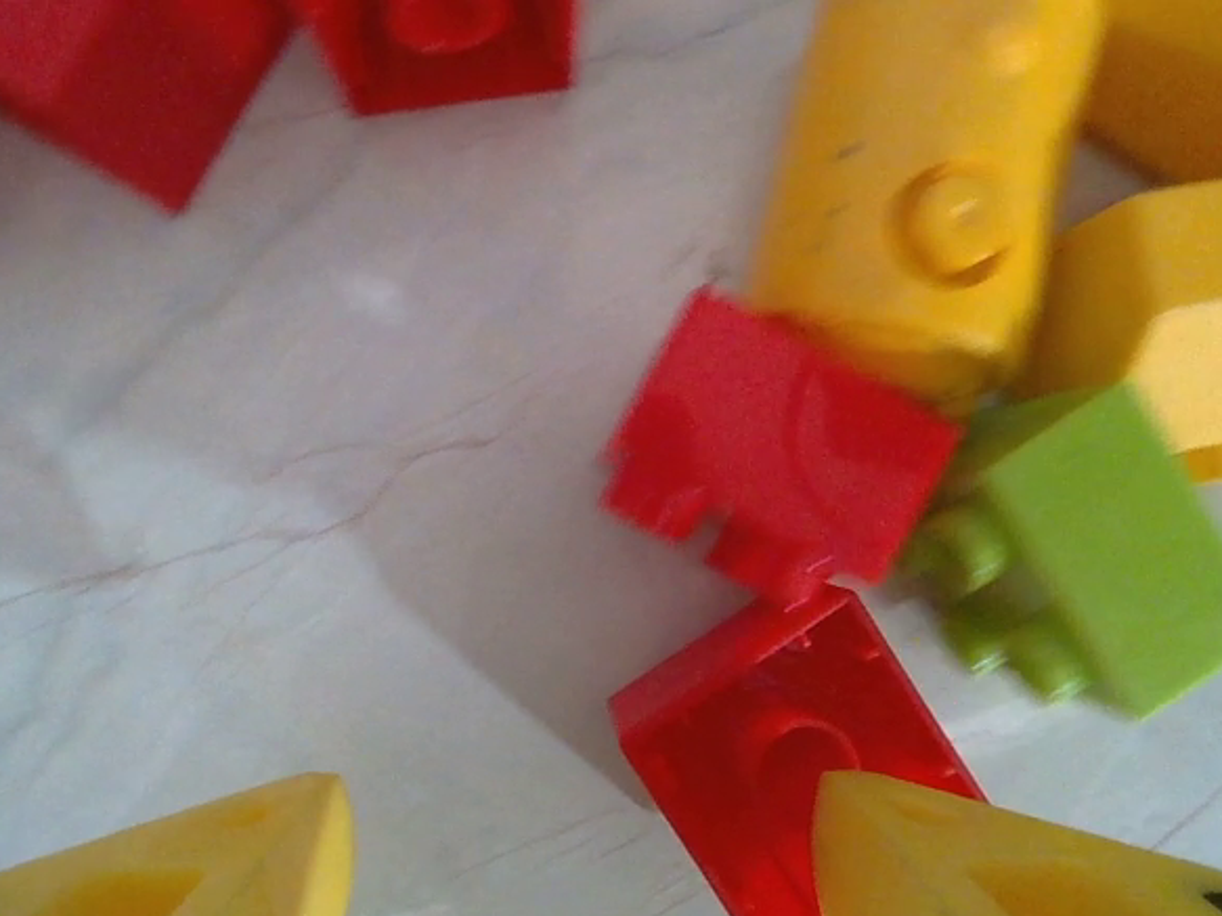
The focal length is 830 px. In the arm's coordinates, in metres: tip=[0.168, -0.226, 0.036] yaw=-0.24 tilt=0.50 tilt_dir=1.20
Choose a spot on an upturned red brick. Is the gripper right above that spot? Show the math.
Upturned red brick: pixel (772, 755)
Where the gripper would land: (567, 765)
Error right in the picture ≈ 0.022 m
Error up in the picture ≈ 0.006 m
Picture right, in the arm's axes = (cos(yaw), sin(yaw)) = (cos(-0.24), sin(-0.24)) = (0.971, -0.238)
Picture up, in the arm's axes = (-sin(yaw), cos(yaw)) = (0.238, 0.971)
Move = error right × picture right + error up × picture up = 0.022 × (0.971, -0.238) + 0.006 × (0.238, 0.971) = (0.023, 0.001) m
Target = tip + move = (0.168, -0.226) + (0.023, 0.001) = (0.191, -0.225) m
Distance to move = √(0.023² + 0.001²) = 0.023 m
Lined up (within 0.02 m)? 0.023 ≥ 0.02, so no
